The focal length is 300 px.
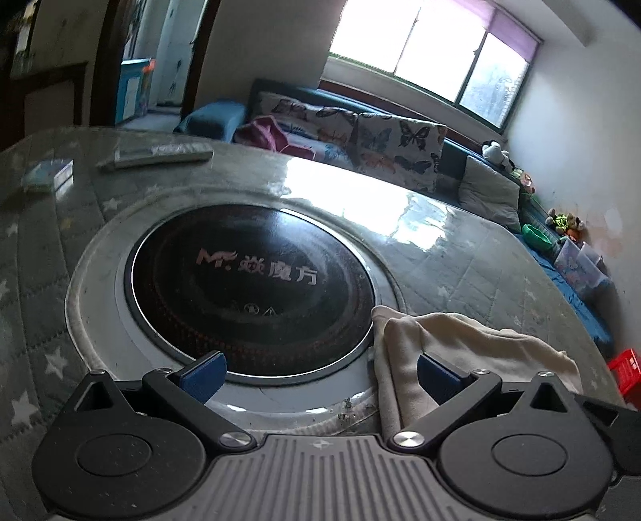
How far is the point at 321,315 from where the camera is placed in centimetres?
24.5

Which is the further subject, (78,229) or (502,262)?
(502,262)

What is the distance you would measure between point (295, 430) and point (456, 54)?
10.522 ft

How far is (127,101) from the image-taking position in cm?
214.7

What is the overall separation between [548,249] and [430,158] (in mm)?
1108

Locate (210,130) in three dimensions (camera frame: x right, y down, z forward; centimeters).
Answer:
(-44.7, -59.9, 101.7)

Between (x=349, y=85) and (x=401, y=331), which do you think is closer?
(x=401, y=331)

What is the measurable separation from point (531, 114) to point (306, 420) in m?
3.383

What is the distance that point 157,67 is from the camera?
105.51 inches

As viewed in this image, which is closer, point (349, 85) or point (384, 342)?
point (384, 342)

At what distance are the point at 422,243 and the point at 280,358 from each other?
293 millimetres

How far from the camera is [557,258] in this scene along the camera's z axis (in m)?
1.648

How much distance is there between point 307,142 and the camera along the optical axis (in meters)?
1.485

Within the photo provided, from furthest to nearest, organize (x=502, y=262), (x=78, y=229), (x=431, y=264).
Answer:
(x=502, y=262), (x=431, y=264), (x=78, y=229)

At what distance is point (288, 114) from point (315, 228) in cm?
149.0

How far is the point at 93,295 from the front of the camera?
0.176 meters

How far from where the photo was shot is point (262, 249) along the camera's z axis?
28.7 centimetres

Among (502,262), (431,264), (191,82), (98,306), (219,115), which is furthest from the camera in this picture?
(191,82)

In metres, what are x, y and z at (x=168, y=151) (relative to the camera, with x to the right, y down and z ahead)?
(-0.225, -0.189, 0.362)

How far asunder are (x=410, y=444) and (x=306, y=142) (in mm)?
1626

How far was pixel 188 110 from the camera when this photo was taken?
163.5cm

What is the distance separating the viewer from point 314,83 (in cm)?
163.1

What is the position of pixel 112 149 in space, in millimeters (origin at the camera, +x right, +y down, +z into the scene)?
(-342, -214, 357)
